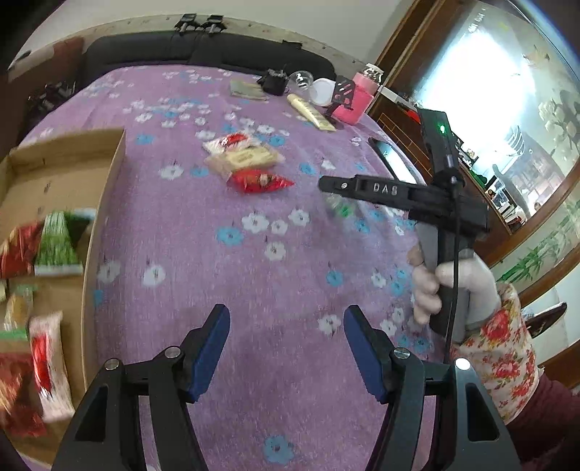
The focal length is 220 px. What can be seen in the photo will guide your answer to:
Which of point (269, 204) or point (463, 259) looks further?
point (269, 204)

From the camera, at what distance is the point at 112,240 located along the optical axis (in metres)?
0.144

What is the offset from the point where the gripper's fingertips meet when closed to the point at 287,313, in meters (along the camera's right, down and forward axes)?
(0.001, 0.015, 0.040)

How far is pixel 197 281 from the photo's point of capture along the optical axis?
158 mm

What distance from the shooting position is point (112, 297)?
4.80 inches

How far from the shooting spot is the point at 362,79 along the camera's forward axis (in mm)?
410

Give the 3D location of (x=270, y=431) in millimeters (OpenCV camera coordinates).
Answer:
(-11, 120, 111)

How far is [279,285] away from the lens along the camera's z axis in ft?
0.597

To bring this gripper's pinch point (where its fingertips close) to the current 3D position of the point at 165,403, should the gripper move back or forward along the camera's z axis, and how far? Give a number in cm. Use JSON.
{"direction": "back", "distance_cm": 8.5}

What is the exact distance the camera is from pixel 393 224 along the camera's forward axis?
30.4cm

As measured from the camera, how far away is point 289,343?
0.513 feet

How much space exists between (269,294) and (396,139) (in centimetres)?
130.8

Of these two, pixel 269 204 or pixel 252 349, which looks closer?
pixel 252 349

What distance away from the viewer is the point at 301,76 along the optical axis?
0.455 m

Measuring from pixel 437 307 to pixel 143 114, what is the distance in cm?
46.1

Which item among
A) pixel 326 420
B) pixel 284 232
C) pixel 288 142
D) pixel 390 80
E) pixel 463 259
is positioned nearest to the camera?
pixel 326 420

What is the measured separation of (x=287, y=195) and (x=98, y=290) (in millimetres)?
213

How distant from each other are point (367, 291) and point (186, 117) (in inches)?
13.70

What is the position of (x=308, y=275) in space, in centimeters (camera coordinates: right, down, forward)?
(2.0, 2.3, 19.8)

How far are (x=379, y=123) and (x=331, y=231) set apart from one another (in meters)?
1.381

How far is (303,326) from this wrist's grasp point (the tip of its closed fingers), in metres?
0.048

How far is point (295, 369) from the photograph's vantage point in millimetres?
146

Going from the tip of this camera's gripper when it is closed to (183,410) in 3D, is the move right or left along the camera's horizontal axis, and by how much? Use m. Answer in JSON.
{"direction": "left", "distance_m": 0.029}

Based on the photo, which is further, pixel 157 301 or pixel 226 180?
pixel 226 180

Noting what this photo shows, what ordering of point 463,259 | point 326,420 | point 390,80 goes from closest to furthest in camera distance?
point 326,420 → point 463,259 → point 390,80

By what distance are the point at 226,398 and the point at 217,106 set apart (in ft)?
1.368

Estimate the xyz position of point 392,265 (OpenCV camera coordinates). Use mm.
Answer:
(129, 19, 250)
